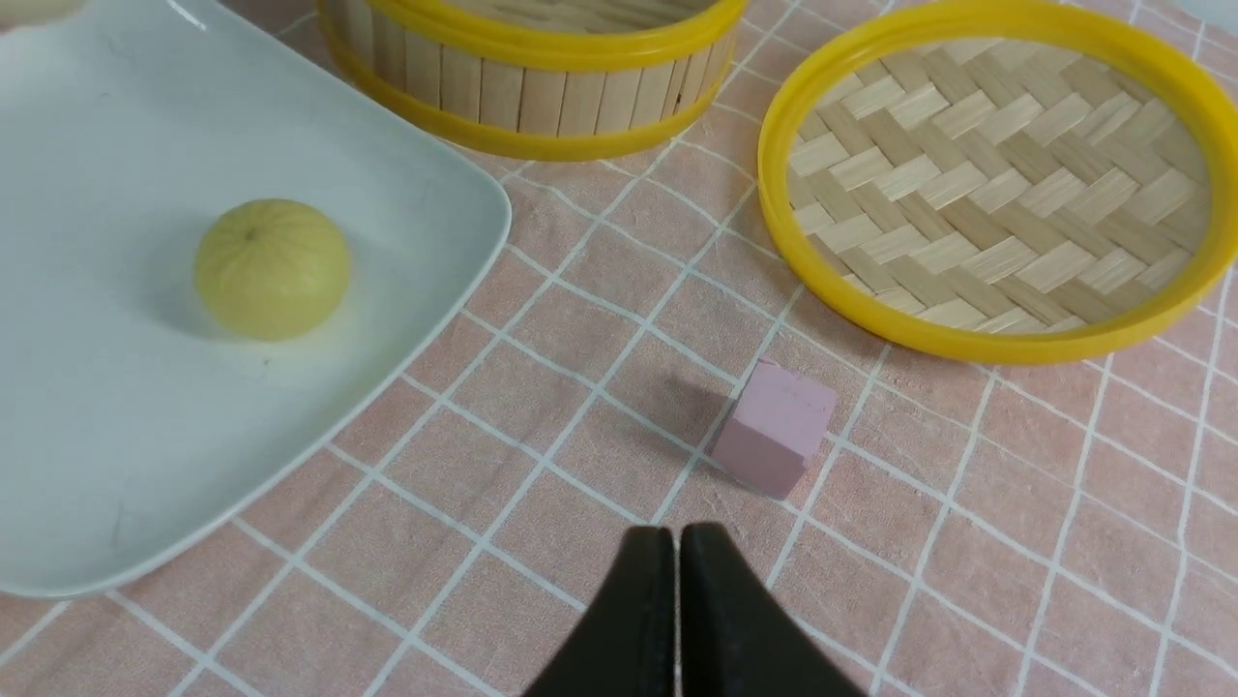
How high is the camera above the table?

Roughly 29.8 centimeters.

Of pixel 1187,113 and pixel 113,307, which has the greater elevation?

Pixel 1187,113.

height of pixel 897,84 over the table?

Roughly 2.5 centimeters.

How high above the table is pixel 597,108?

Roughly 3.0 centimeters.

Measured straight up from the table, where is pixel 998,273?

Roughly 2.1 centimeters.

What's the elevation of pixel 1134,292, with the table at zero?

Roughly 4.4 centimeters.

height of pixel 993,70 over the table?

Roughly 4.2 centimeters.

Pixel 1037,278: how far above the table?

Roughly 2.7 centimeters.

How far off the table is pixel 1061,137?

Roughly 4.1 centimeters.

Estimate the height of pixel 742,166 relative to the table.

Roughly 0.0 centimeters.

